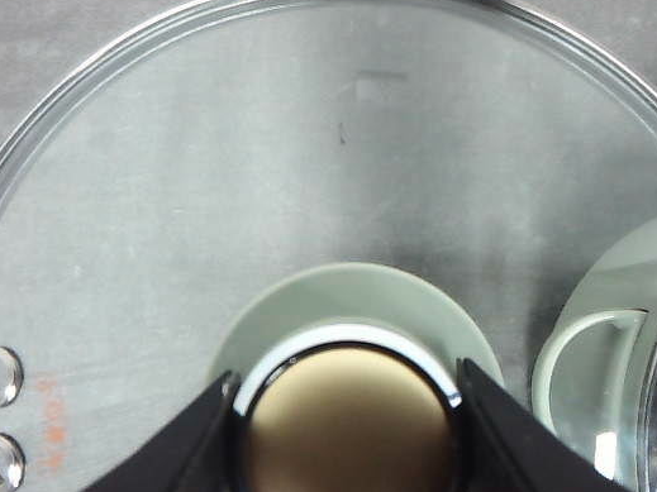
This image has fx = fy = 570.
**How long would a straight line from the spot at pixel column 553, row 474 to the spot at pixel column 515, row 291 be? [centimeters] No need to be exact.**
about 30 cm

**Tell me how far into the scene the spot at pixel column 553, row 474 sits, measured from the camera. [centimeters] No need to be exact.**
about 8 cm

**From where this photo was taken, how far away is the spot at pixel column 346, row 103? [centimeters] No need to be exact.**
about 39 cm

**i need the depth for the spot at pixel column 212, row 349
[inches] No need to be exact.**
about 15 in

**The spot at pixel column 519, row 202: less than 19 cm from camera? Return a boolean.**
false

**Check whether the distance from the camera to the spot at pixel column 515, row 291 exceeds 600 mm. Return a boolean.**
false

